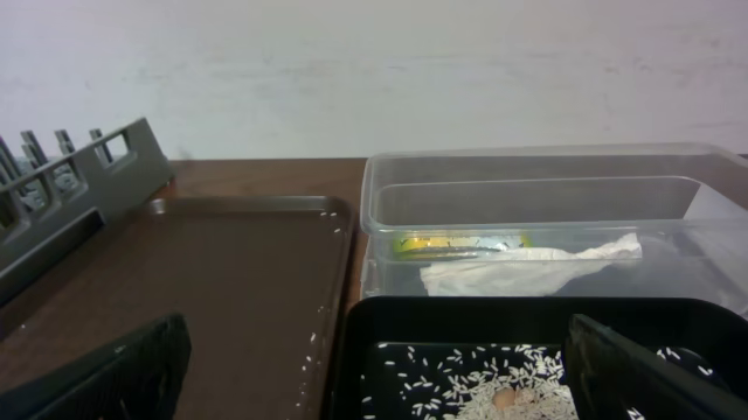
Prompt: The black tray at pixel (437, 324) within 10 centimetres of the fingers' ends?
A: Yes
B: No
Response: B: No

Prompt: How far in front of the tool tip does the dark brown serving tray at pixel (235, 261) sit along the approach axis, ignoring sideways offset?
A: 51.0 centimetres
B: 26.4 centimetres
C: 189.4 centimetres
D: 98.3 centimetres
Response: B: 26.4 centimetres

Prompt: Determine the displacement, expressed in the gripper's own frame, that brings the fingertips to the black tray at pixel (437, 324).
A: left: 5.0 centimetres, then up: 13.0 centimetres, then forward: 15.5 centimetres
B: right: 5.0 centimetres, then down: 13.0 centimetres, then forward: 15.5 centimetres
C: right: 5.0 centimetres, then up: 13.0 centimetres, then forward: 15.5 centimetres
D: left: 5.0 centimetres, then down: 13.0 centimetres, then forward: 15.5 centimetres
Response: B: right: 5.0 centimetres, then down: 13.0 centimetres, then forward: 15.5 centimetres

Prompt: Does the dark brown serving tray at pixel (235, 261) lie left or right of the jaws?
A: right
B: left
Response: B: left

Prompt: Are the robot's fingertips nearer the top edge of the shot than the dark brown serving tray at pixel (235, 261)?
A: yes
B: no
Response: B: no

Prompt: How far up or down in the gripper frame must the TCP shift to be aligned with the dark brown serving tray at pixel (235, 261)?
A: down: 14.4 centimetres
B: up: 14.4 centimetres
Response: A: down: 14.4 centimetres

